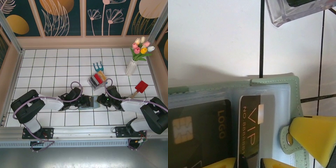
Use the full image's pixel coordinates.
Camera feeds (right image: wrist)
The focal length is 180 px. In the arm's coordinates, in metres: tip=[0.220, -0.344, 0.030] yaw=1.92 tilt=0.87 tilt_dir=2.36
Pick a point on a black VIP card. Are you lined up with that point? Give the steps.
Black VIP card: pixel (250, 123)
Where the gripper would land if lowered vertically: (249, 165)
Offset right in the picture ≈ -0.004 m
Offset up in the picture ≈ 0.025 m
Picture right, in the arm's axes = (cos(yaw), sin(yaw)) = (cos(1.92), sin(1.92)) = (-0.342, 0.940)
Picture up, in the arm's axes = (-sin(yaw), cos(yaw)) = (-0.940, -0.342)
Move = offset right × picture right + offset up × picture up = -0.004 × (-0.342, 0.940) + 0.025 × (-0.940, -0.342) = (-0.022, -0.012) m
Goal = tip + move = (0.220, -0.344) + (-0.022, -0.012) = (0.198, -0.356) m
Length of the move = √((-0.022)² + (-0.012)²) = 0.025 m
Lined up (within 0.02 m)? 0.025 ≥ 0.02, so no
